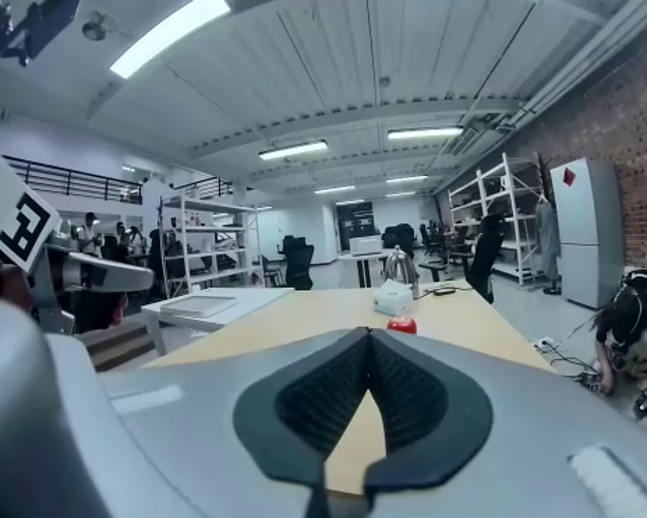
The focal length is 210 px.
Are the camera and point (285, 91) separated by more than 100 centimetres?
yes
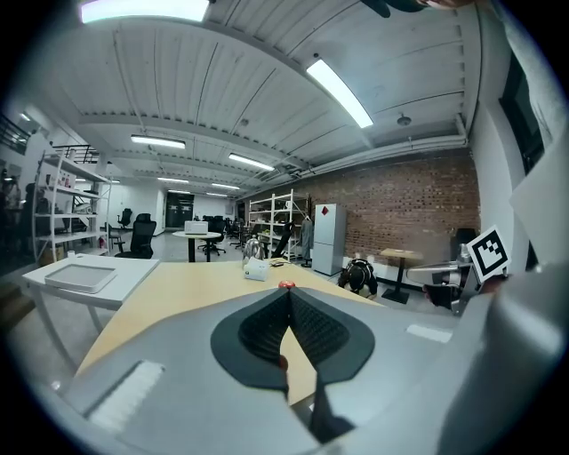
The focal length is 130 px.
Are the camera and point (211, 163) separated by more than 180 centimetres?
yes
